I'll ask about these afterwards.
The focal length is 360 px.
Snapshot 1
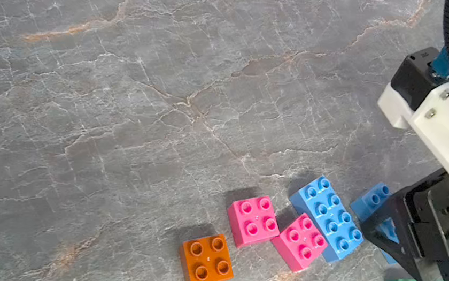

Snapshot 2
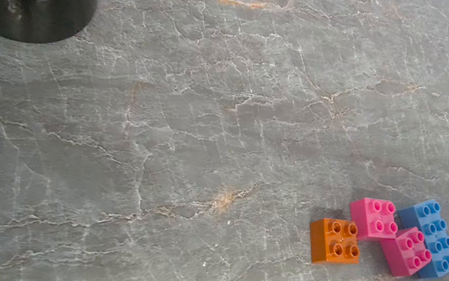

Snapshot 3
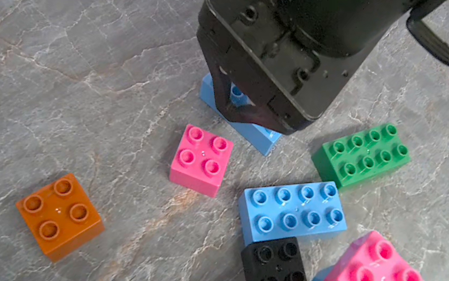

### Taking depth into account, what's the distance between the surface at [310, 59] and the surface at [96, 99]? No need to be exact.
15 centimeters

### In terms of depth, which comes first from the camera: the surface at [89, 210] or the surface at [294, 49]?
the surface at [294, 49]

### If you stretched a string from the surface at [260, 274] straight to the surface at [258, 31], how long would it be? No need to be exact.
12 centimeters

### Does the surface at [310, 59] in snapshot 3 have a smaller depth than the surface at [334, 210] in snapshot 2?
yes

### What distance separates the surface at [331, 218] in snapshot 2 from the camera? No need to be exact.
30 centimeters

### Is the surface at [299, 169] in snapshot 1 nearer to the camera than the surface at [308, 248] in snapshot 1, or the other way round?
the surface at [308, 248] in snapshot 1

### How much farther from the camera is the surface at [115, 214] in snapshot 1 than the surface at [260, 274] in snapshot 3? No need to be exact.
7 centimeters

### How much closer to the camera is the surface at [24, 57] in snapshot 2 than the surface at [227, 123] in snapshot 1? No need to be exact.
8 centimeters

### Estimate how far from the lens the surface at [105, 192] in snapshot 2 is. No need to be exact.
23 centimeters

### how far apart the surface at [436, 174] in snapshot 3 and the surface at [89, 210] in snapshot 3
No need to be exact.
26 centimeters

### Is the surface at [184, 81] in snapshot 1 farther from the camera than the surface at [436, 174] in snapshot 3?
yes

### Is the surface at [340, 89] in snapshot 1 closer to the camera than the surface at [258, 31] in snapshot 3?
no

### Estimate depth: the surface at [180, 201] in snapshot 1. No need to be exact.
29 centimeters

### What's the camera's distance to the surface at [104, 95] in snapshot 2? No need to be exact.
26 centimeters

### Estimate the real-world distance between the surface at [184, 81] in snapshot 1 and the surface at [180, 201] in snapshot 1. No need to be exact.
11 centimeters

